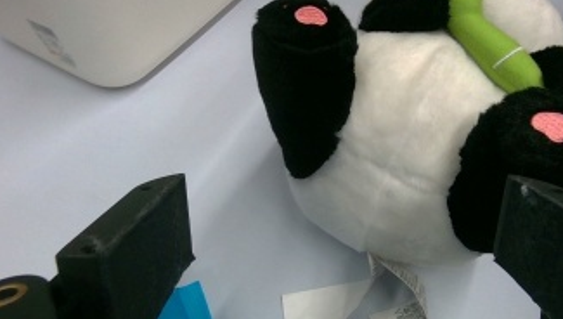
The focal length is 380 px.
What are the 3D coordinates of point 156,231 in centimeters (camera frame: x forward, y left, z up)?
(8.4, 2.7, -1.6)

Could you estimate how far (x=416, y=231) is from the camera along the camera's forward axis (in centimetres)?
16.7

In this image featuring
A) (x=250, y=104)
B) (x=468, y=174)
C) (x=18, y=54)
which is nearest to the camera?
(x=468, y=174)

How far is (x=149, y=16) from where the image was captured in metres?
0.290

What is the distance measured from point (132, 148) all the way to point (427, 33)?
216 mm

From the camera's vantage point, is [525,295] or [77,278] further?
[525,295]

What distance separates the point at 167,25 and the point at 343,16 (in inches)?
7.57

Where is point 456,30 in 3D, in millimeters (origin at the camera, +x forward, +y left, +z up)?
(174, -84, 62)

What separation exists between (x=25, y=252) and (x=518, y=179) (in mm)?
272

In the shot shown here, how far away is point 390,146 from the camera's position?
0.161 meters

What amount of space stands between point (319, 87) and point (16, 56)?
0.313 metres

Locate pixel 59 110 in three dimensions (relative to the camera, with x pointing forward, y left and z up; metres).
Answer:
(0.309, 0.173, 0.039)

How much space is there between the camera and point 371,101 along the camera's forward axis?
0.165 m

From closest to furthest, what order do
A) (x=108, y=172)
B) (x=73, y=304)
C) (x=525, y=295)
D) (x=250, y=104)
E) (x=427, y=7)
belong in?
(x=73, y=304) → (x=427, y=7) → (x=525, y=295) → (x=108, y=172) → (x=250, y=104)

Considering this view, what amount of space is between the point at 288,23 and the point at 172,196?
0.097 meters

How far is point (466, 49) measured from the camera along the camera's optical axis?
0.173m

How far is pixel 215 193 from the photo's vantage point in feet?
0.858

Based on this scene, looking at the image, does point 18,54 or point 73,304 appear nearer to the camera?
point 73,304

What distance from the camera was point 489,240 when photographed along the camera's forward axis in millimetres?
152

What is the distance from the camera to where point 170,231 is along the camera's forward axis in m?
0.090

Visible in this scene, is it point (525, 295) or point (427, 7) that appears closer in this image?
point (427, 7)

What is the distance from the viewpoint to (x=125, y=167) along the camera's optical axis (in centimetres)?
27.6

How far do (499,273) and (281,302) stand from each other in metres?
0.136
